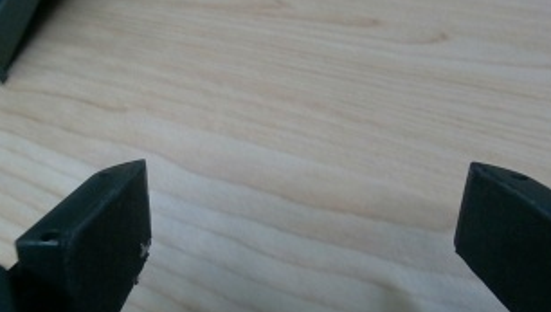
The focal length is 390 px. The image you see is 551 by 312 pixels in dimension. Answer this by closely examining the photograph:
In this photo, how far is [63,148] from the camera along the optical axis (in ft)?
0.47

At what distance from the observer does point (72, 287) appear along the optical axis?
2.43 inches

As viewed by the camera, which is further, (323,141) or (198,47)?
(198,47)

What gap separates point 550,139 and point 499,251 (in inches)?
3.88

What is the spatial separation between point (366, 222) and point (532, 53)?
127 mm

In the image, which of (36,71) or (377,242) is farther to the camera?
(36,71)

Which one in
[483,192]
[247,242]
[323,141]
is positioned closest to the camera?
[483,192]

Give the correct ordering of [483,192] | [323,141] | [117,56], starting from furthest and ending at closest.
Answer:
1. [117,56]
2. [323,141]
3. [483,192]

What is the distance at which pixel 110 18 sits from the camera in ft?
0.64

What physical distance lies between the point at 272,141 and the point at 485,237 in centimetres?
8.3

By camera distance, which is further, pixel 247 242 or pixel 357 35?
pixel 357 35

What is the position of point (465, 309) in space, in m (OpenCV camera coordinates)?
(0.055, 0.045, 0.114)

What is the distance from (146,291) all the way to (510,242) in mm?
94

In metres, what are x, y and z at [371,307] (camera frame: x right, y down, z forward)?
(0.028, 0.044, 0.113)

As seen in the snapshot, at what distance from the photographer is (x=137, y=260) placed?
86 mm

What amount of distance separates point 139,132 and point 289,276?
80mm

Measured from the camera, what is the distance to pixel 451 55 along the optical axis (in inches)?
7.23

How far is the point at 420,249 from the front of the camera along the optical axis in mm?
124

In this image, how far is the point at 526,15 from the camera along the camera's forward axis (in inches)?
8.10

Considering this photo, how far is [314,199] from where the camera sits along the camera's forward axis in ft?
0.44

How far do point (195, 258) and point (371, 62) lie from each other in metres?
0.12

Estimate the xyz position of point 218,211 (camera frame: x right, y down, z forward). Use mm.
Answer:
(-19, 19, 130)

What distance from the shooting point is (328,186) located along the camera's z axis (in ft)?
0.45
